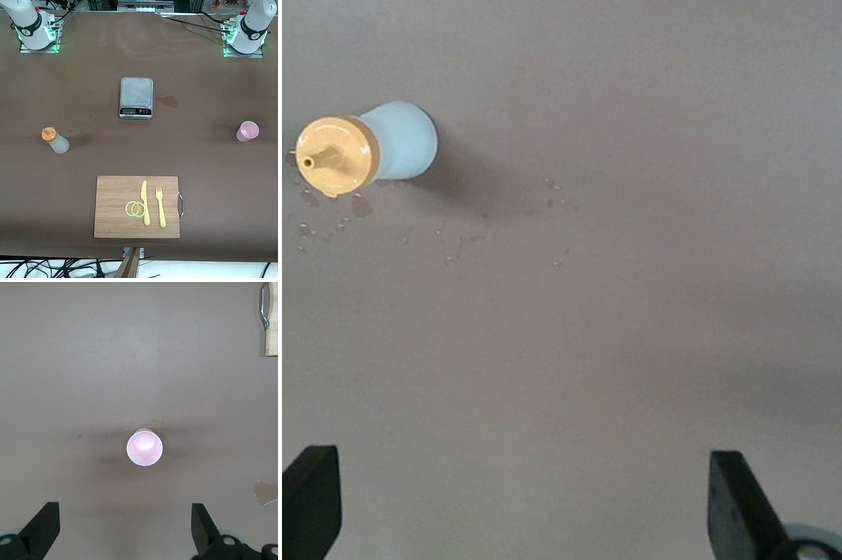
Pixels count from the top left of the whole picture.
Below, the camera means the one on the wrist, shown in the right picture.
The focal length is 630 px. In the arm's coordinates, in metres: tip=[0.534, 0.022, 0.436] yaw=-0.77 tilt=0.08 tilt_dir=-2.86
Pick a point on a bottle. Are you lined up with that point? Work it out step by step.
Bottle: at (364, 148)
Where the gripper would land: (572, 213)
Error right in the picture ~ -0.136 m
Error up in the picture ~ 0.070 m
Picture right, in the arm's axes = (cos(yaw), sin(yaw)) = (cos(-0.77), sin(-0.77)) = (0.718, -0.696)
Picture up, in the arm's axes = (-sin(yaw), cos(yaw)) = (0.696, 0.718)
Move = error right * picture right + error up * picture up = -0.136 * (0.718, -0.696) + 0.070 * (0.696, 0.718) = (-0.049, 0.145) m
New position = tip + move = (0.534, 0.022) + (-0.049, 0.145) = (0.485, 0.167) m
Distance to move = sqrt((-0.049)**2 + 0.145**2) = 0.153 m
Lined up (within 0.02 m)? 0.153 >= 0.02, so no
